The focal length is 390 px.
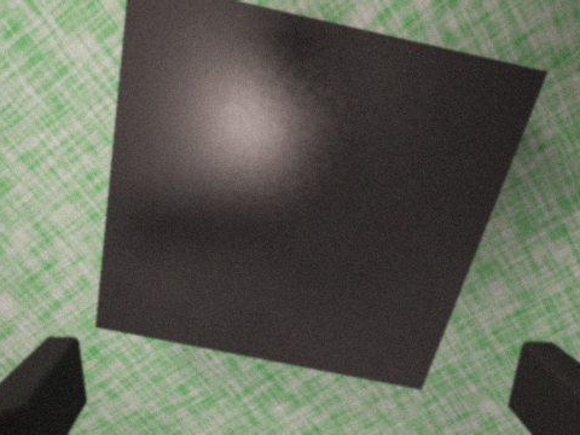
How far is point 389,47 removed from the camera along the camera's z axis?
22.9cm

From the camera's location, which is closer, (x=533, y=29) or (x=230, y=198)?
(x=230, y=198)

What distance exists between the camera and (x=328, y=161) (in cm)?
24.6

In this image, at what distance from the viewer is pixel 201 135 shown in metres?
0.24

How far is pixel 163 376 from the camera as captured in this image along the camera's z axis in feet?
1.24

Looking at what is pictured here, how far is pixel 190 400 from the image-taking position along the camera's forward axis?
388 millimetres

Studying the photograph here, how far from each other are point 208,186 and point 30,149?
17.8 cm

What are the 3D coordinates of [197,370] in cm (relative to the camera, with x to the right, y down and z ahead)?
(-9.1, 15.0, 37.8)

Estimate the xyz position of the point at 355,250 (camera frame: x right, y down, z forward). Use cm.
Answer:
(4.3, 2.2, 26.5)

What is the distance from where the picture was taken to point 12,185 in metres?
0.32

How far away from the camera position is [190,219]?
0.25 metres

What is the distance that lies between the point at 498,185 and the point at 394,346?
130 mm

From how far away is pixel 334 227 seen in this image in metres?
0.26

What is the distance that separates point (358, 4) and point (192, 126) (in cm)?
16.0

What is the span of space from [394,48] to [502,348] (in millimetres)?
304

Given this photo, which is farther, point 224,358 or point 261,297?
point 224,358
